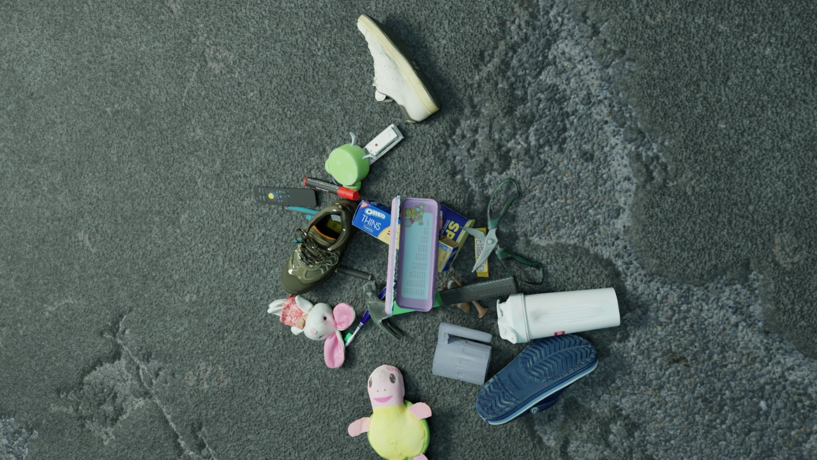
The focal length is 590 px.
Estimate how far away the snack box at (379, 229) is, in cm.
114.1
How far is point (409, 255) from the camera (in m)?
1.018
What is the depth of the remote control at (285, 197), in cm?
128.4
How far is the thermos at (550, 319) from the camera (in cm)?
110.8
